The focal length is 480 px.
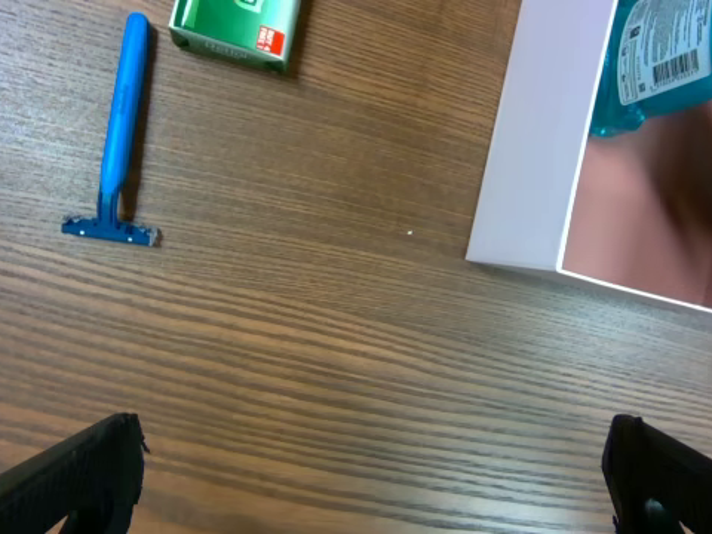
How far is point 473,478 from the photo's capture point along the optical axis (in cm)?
30.4

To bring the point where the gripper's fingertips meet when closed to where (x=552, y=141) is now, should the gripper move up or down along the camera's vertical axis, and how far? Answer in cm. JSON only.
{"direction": "up", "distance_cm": 9.4}

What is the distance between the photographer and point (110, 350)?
256 millimetres

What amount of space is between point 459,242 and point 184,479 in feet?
0.679

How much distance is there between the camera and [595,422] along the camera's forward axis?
1.049 ft

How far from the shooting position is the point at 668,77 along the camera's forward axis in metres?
0.231

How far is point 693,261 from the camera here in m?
0.328

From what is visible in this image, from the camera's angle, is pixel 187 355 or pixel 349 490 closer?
pixel 187 355

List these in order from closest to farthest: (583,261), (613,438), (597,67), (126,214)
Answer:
(613,438), (597,67), (126,214), (583,261)

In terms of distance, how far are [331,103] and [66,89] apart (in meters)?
0.134

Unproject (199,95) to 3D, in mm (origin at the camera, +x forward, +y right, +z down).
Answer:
(257, -82, -91)

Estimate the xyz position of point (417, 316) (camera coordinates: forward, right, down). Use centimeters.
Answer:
(28.9, 3.7, 3.0)

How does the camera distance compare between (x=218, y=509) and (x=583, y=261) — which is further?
(x=583, y=261)

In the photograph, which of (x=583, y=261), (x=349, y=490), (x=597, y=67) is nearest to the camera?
(x=597, y=67)

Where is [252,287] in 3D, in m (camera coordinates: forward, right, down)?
(0.269, -0.057, 0.011)

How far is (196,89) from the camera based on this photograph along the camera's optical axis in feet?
0.844

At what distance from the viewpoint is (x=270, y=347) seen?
0.273 metres

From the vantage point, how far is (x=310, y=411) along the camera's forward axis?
0.280m

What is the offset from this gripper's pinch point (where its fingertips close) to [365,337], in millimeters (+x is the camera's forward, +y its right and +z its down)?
(189, 3, 8)

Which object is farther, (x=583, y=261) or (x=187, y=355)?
(x=583, y=261)

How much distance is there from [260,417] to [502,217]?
0.175 m

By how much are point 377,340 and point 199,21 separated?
0.190 metres

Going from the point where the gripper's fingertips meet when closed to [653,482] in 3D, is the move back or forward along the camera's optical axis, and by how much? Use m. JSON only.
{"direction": "back", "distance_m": 0.019}

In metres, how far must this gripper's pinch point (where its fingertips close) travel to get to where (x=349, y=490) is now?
0.217

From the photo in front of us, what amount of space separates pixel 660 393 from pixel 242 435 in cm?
28.5

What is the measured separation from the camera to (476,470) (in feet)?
0.996

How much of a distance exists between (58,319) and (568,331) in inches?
11.76
